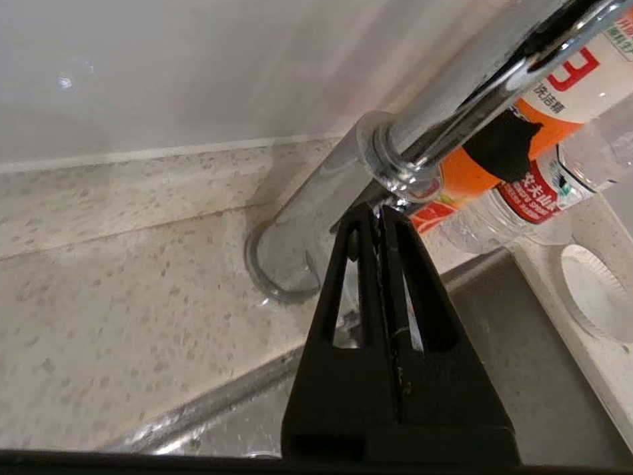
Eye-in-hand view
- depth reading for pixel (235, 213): 9.5 inches.
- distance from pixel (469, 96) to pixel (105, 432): 7.4 inches.
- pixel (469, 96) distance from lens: 5.5 inches.
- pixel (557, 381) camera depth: 15.5 inches.
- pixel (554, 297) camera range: 14.8 inches.
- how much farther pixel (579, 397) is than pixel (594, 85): 8.1 inches.
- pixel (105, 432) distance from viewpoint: 7.0 inches.
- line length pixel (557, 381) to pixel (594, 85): 12.4 inches.
